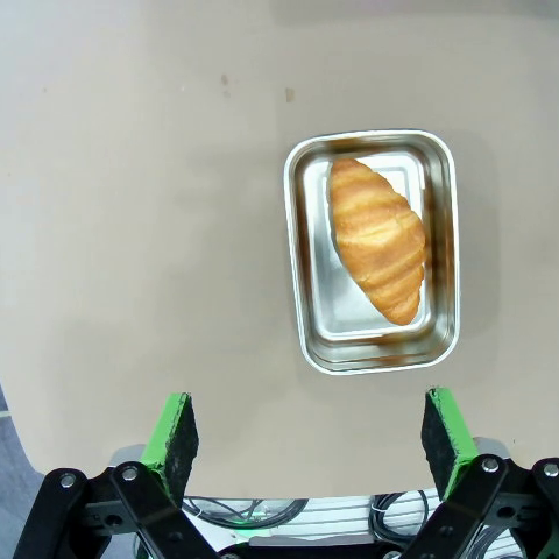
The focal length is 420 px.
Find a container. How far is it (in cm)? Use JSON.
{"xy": [346, 337], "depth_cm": 38.4}
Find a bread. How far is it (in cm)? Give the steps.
Location: (380, 233)
Opposite edges: (331, 171), (419, 294)
Apparent size = √((419 - 331)² + (294 - 171)²) = 151 px
True size ≈ 12.2 cm
Depth = focal length × true size / apparent size = 420 × 12.2 / 151 = 33.9 cm
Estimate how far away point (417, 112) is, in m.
0.33
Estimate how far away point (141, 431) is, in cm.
42.2
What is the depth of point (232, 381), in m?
0.40
